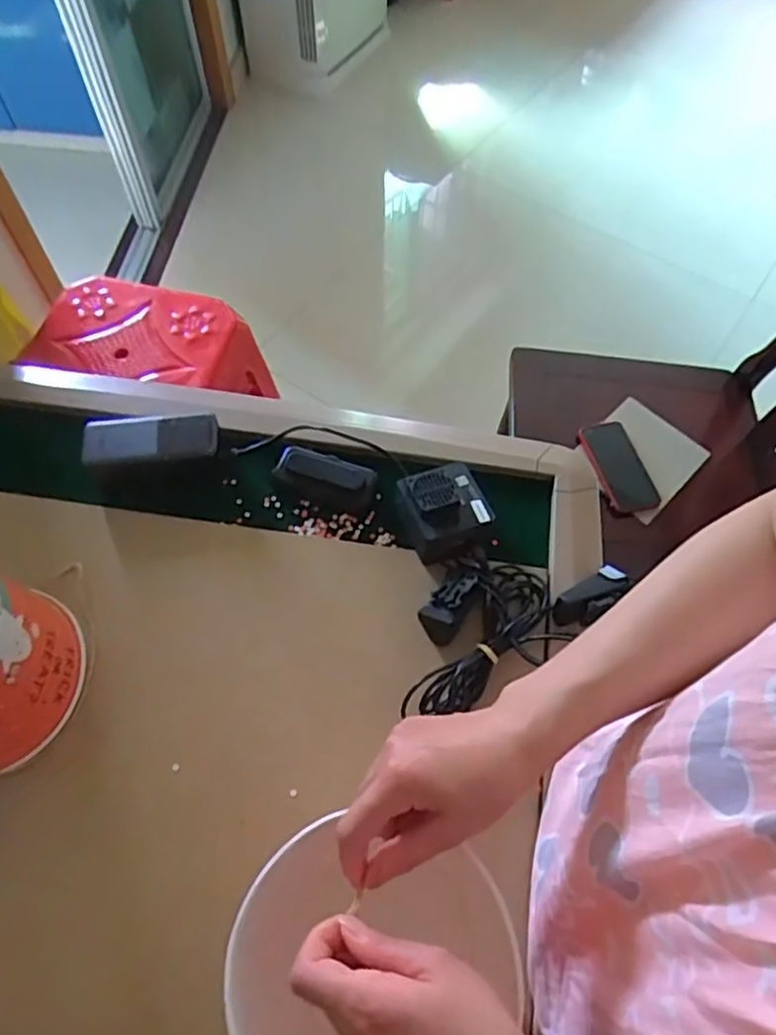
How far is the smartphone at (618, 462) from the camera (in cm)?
104.8
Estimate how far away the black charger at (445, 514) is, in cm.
62.9
